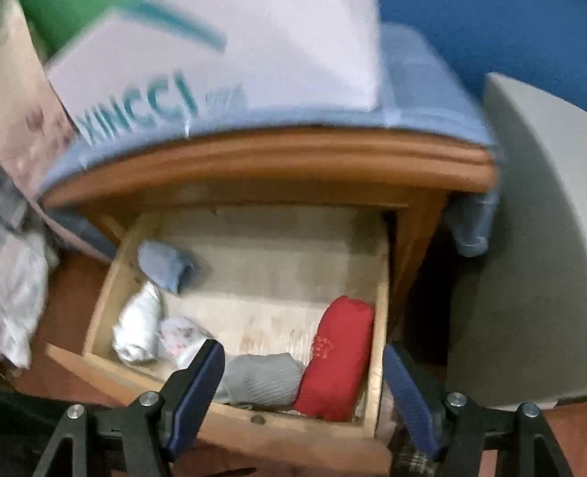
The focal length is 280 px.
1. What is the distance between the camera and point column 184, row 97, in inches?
Approximately 6.7 inches.
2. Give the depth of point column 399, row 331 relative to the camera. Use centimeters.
50.1 centimeters from the camera.
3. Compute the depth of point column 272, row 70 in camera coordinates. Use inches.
Estimated at 5.6 inches.
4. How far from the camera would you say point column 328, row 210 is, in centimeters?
Estimated at 38.9 centimeters.
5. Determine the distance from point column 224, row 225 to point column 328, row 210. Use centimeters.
Straight line: 15.8 centimeters.
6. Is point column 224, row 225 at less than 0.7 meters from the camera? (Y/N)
Y
